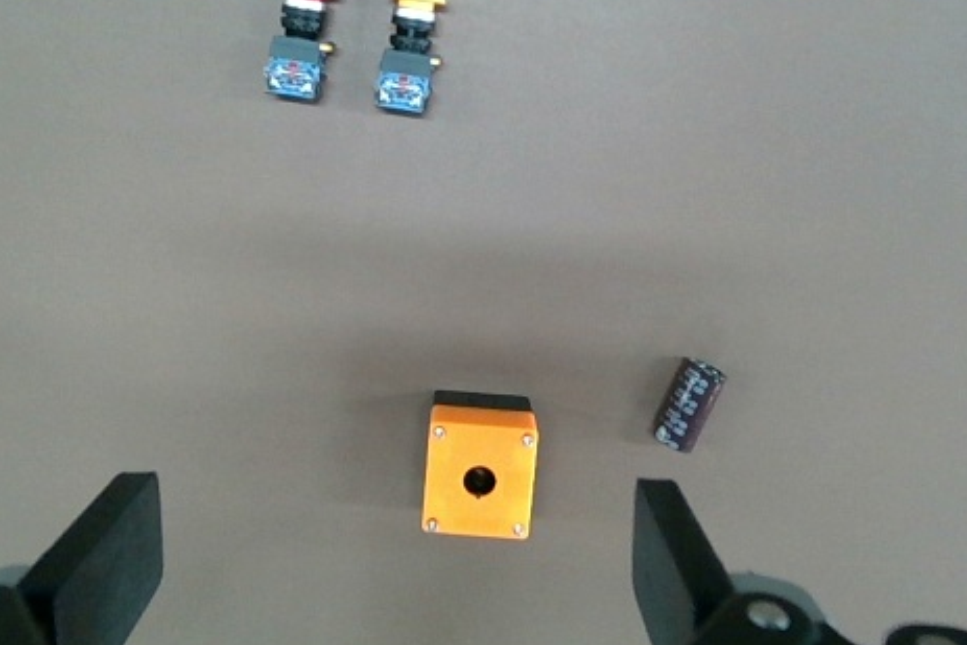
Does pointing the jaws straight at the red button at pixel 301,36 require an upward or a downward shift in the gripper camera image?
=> up
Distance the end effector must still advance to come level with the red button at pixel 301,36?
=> 40.0 cm
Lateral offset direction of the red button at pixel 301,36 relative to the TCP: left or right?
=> left
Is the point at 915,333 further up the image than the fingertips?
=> yes
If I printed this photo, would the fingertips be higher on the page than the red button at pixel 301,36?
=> no
